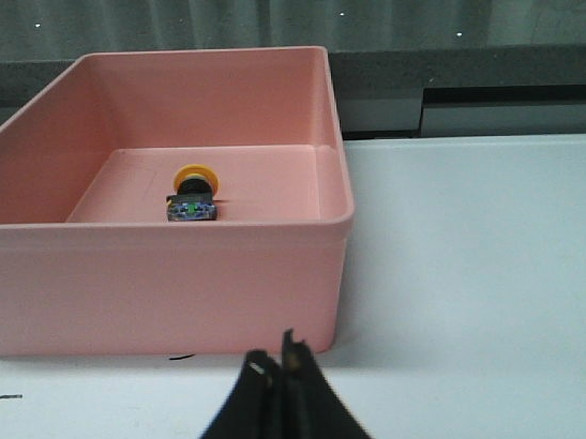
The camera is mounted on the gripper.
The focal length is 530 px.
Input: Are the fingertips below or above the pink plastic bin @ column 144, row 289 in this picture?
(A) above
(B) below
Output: B
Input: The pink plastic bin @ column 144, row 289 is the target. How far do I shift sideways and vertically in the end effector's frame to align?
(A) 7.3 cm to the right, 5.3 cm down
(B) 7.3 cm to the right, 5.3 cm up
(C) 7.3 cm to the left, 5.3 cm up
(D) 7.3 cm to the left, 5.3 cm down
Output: D
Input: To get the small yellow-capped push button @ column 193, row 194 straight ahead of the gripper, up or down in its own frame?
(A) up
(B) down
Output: B
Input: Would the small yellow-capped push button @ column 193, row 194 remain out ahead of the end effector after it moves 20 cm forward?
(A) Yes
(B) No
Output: A
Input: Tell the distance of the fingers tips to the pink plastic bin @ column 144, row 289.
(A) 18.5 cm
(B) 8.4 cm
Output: A
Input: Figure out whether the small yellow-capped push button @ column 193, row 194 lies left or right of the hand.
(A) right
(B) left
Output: B
